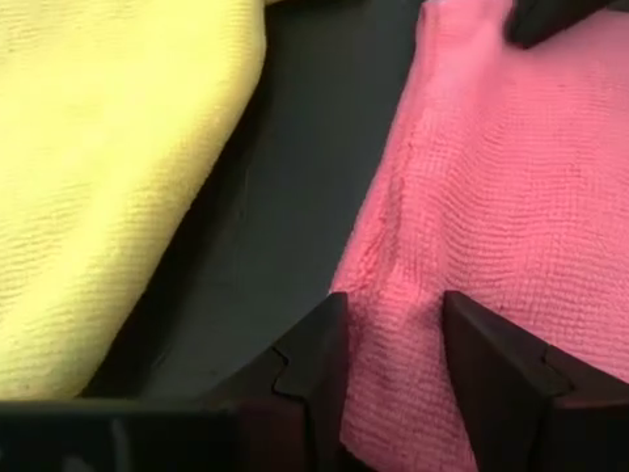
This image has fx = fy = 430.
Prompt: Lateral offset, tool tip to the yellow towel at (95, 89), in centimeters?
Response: 9 to the left

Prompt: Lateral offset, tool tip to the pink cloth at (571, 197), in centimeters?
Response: 5 to the right

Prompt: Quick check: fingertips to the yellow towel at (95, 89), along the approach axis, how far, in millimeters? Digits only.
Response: 39

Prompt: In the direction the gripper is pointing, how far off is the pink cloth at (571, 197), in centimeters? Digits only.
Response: 2

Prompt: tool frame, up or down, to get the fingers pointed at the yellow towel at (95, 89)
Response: up

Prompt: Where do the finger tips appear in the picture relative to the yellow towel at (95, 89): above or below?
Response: below

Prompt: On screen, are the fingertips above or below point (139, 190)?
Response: below

